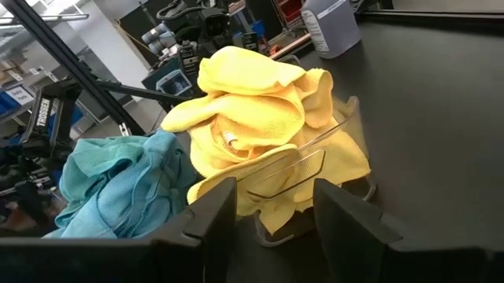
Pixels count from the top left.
[request] My fingers vs the blue towel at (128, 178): how far apart, left to right?
a: right by 0.166 m
b: left by 0.166 m
[reply] b
[request] How distant is the yellow cloth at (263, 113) from the gripper fingertips?
a: 0.142 m
b: 0.068 m
[reply] a
[request] What's the approach distance from the fingertips to the blue towel?
a: 0.787 m
b: 0.186 m
c: 0.090 m
d: 0.382 m
[reply] b
